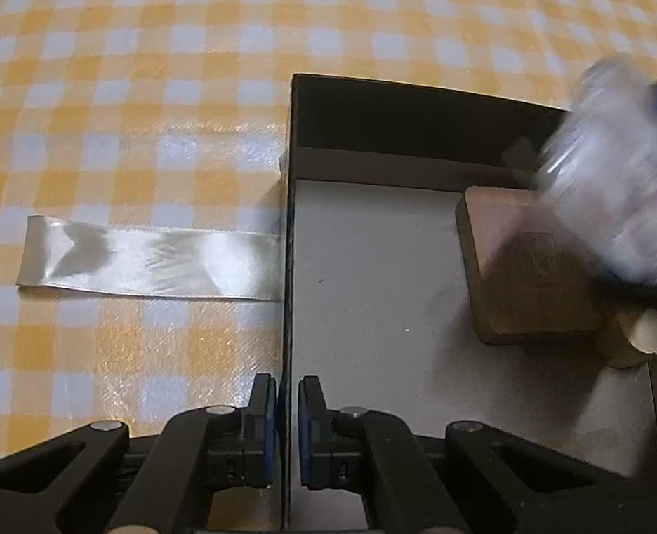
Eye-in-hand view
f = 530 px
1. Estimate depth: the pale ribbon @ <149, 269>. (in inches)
8.6
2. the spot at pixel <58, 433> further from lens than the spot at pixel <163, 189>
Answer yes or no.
No.
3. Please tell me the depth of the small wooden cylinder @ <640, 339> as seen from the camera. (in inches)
8.3
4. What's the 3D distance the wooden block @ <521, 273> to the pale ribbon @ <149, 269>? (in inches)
6.5
